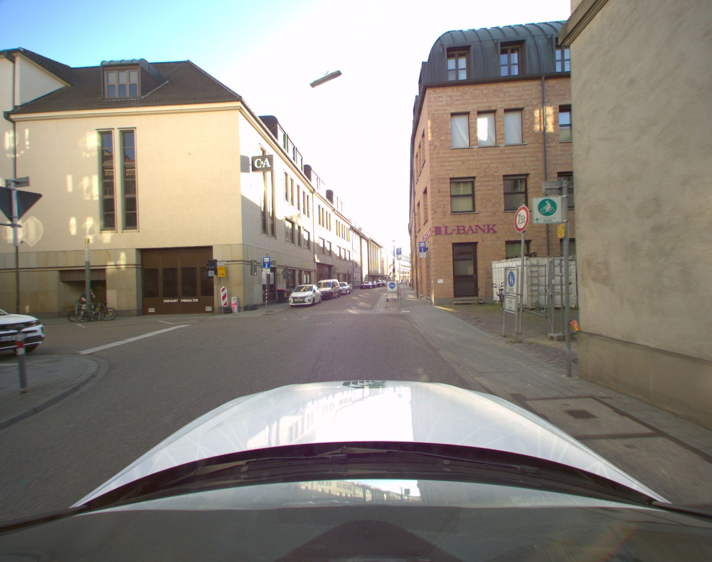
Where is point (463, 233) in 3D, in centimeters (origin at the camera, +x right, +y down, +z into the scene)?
(581, -259, 1514)

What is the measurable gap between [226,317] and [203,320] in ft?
3.46

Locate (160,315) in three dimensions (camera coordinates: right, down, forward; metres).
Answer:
(-12.23, 2.19, 16.27)

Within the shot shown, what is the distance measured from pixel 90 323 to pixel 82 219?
7335mm

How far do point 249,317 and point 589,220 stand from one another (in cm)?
1277

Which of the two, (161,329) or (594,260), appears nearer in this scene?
(594,260)

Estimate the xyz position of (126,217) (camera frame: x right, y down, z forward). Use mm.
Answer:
(-14554, -3811, 16529)

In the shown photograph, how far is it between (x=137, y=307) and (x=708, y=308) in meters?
21.9

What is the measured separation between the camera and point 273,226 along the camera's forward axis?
2059 cm

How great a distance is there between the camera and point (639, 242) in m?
3.06

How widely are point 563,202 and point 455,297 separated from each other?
11.8 metres

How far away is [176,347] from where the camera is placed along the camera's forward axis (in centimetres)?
687

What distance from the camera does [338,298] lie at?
76.0ft

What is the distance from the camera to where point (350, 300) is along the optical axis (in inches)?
821

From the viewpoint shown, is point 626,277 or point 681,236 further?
point 626,277

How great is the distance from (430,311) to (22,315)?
1374 cm

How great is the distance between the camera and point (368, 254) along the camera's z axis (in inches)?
2627

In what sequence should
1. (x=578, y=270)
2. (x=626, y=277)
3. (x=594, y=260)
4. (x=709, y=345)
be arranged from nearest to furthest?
(x=709, y=345), (x=626, y=277), (x=594, y=260), (x=578, y=270)

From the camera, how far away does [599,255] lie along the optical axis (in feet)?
11.7

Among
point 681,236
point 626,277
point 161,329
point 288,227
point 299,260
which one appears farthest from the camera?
point 299,260

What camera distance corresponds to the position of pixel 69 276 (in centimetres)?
1654

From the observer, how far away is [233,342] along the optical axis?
7.10 m

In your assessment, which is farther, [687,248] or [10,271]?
[10,271]
